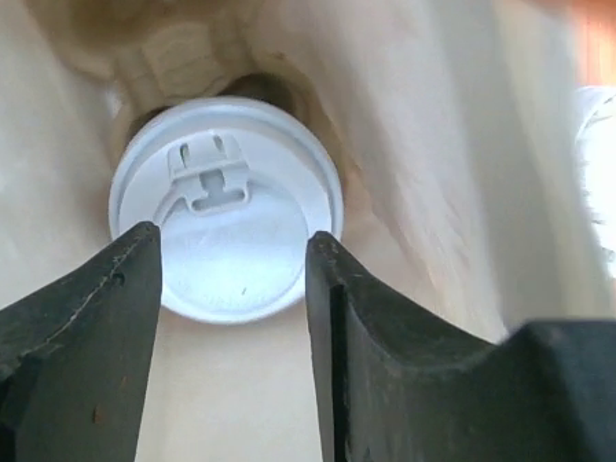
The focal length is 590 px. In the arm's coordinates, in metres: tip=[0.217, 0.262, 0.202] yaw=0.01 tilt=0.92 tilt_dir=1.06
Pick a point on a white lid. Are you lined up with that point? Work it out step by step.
White lid: pixel (226, 173)
Going straight down, the gripper lands at: (181, 219)
Offset right in the image ≈ 0.012 m
Offset up in the image ≈ 0.013 m
Image right, in the arm's axes = (cos(yaw), sin(yaw)) = (cos(0.01), sin(0.01)) = (1.000, 0.010)
Image up, in the arm's axes = (-sin(yaw), cos(yaw)) = (-0.010, 1.000)
Move = offset right * image right + offset up * image up = 0.012 * (1.000, 0.010) + 0.013 * (-0.010, 1.000) = (0.012, 0.013) m
Target = tip + move = (0.217, 0.262) + (0.012, 0.013) = (0.229, 0.275) m
Distance to move = sqrt(0.012^2 + 0.013^2) = 0.018 m
Lined up (within 0.02 m)? 0.018 < 0.02, so yes
